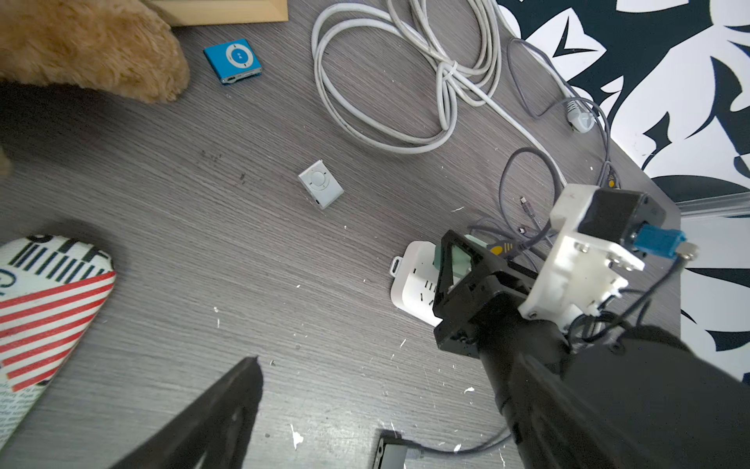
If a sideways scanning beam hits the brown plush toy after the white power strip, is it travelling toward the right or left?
Left.

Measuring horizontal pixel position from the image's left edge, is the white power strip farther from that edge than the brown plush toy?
Yes.

